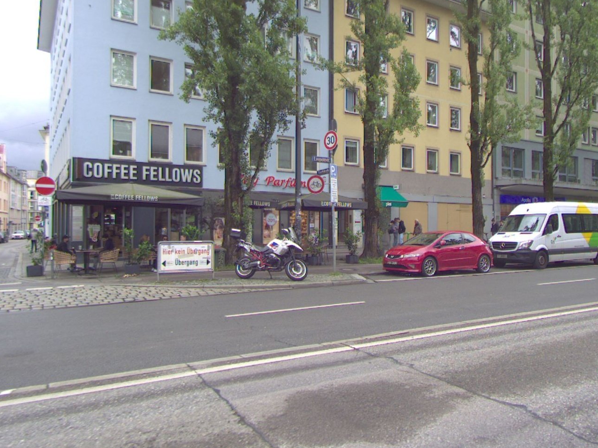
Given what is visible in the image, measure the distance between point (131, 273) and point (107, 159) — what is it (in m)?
8.61

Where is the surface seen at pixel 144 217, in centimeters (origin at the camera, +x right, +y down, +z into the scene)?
(-717, -27, 2113)

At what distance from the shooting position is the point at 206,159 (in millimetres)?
22659

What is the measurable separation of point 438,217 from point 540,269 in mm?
16162

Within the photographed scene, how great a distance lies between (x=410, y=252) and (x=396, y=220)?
1245cm

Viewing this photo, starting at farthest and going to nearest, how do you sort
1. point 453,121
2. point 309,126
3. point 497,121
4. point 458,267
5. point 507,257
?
point 453,121, point 309,126, point 497,121, point 507,257, point 458,267

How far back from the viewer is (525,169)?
117 ft

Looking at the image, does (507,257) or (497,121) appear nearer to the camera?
(507,257)

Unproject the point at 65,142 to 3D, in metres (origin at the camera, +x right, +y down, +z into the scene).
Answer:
(-11.13, -3.75, 21.71)

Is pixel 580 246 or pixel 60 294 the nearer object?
pixel 60 294

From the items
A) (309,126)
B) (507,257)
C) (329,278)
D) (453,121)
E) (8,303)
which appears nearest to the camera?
(8,303)

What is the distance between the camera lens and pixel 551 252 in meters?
18.0

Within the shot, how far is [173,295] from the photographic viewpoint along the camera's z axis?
32.2 ft

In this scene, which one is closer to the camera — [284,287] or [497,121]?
[284,287]

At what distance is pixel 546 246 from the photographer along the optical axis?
58.3 ft

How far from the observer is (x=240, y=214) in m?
16.8

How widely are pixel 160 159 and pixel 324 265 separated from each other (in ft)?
34.1

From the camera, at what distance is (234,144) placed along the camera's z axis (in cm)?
1570

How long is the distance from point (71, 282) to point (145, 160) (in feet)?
35.4

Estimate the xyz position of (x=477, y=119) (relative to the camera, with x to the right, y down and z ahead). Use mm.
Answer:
(8989, -5086, 23262)

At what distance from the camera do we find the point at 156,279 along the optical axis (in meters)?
11.7

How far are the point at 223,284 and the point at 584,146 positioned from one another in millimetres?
40016

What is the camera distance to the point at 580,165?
130 feet
